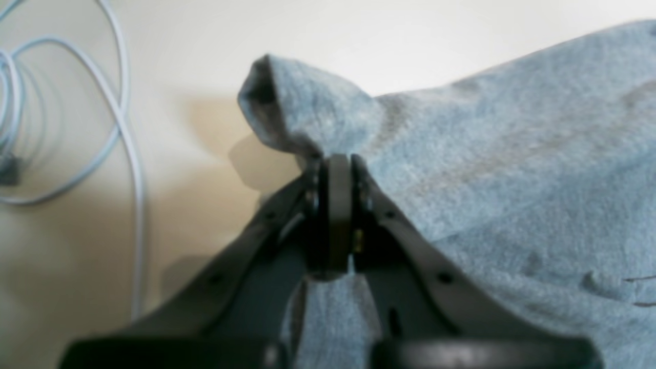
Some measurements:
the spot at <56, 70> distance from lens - 17.7 cm.
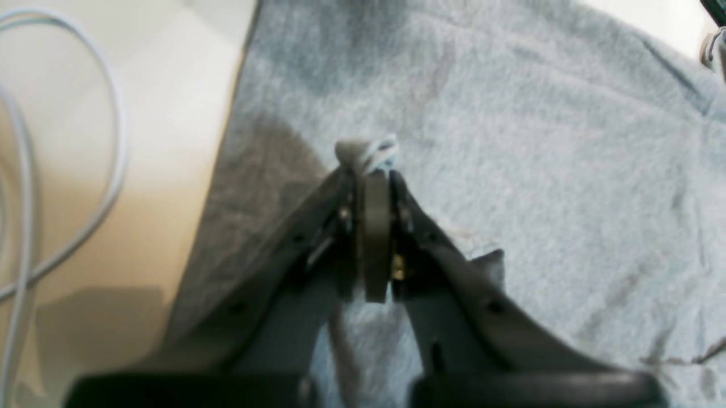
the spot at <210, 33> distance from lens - 16.7 cm.
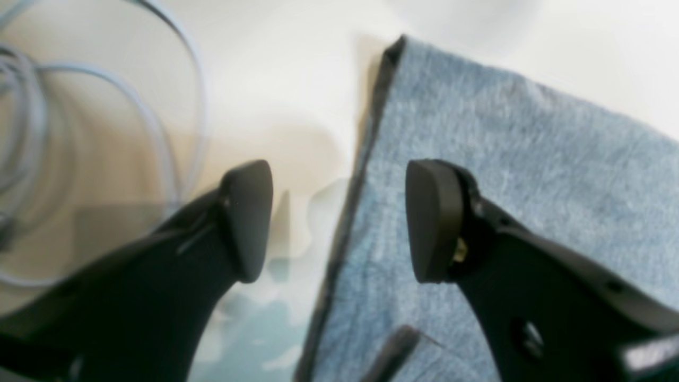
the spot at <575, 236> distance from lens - 16.3 cm.
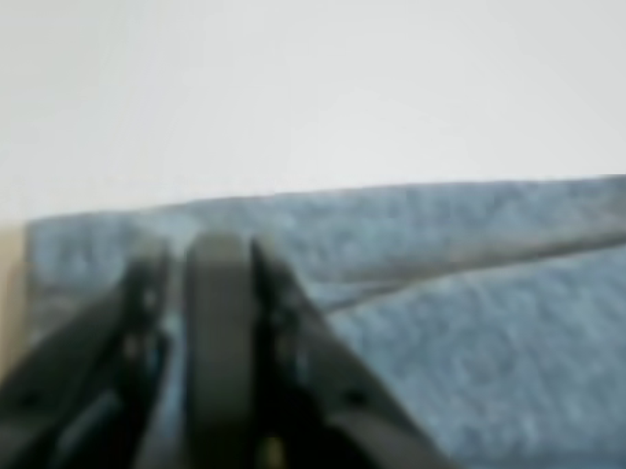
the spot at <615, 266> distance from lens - 19.0 cm.
